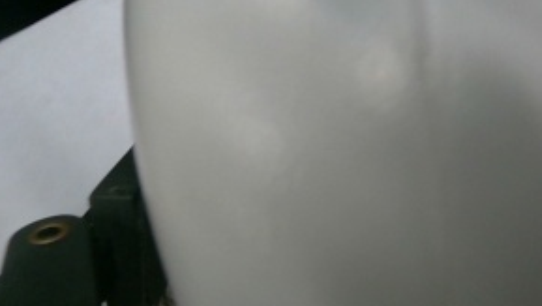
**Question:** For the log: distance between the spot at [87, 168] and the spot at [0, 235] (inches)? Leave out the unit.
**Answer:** 2.3

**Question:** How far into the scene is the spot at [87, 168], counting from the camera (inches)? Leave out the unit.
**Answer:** 10.5

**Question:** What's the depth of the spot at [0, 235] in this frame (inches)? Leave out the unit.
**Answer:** 9.6

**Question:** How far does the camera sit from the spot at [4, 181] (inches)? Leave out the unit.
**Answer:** 10.4

